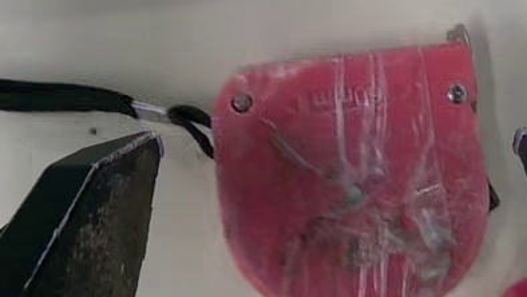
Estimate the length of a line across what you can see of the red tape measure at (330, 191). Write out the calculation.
Real size: about 5.4 cm
Edge pixels: (220, 205), (484, 174)
Apparent size = sqrt((484 - 220)^2 + (205 - 174)^2) = 266 px
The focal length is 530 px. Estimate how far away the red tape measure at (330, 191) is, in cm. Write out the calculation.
Distance from the camera = focal length * real size / apparent size = 530 * 5.4 / 266 = 10.8 cm
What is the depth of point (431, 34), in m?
0.126
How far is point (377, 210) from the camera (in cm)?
10.4
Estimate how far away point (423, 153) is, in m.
0.107
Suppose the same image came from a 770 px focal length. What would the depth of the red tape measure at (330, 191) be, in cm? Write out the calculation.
Distance from the camera = focal length * real size / apparent size = 770 * 5.4 / 266 = 15.6 cm
